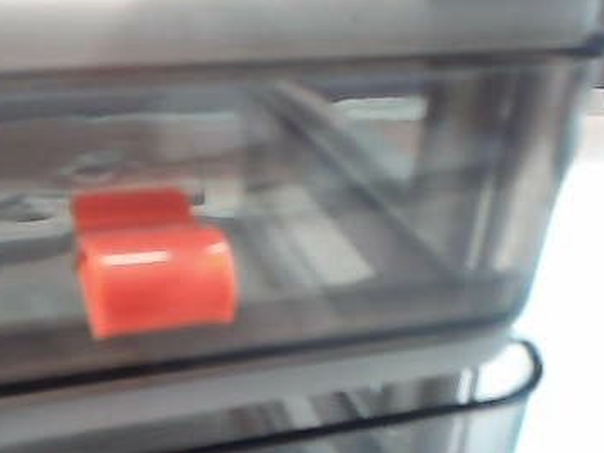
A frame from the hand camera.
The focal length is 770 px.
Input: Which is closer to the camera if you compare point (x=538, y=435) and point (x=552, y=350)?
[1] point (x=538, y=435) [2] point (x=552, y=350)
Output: 1
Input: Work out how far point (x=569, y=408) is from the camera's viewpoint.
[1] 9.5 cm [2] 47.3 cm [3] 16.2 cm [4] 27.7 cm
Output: 4
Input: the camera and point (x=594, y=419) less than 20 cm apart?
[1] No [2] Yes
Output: 1
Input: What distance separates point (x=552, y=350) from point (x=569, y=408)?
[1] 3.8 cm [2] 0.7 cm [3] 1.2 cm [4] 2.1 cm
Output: 1
